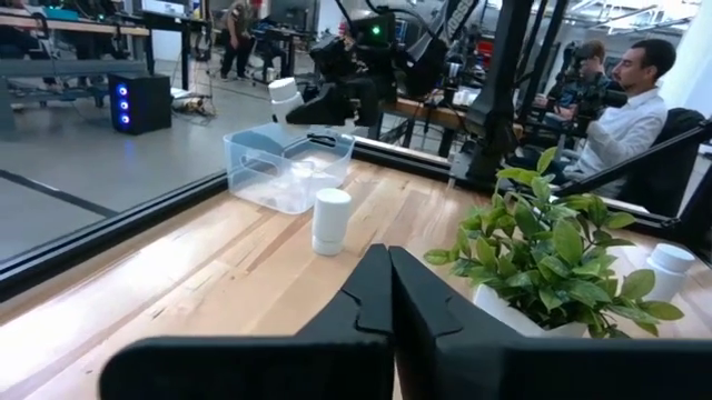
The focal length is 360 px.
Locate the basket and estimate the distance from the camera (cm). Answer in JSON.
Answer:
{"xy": [287, 167], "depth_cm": 49.9}

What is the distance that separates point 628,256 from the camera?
22.46 inches

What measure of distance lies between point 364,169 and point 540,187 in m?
0.496

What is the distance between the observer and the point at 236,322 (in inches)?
12.52

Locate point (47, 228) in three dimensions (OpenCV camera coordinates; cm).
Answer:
(-166.9, 13.6, 191.0)

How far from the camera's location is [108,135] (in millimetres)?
3312

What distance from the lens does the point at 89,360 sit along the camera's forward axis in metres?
0.262

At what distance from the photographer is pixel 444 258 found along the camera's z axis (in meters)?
0.284

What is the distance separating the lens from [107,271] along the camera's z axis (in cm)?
34.7

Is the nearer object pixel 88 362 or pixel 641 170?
pixel 88 362

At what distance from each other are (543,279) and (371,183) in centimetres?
45.0

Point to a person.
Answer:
[629,106]

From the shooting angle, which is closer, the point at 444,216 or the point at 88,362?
the point at 88,362

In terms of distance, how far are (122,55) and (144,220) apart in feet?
14.330

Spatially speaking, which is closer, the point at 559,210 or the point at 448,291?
the point at 448,291

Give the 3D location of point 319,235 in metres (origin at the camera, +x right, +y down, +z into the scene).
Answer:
(-0.045, 0.038, 0.425)

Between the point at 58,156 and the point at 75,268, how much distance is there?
124.20 inches

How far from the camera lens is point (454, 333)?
0.059m

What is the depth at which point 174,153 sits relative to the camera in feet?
10.381
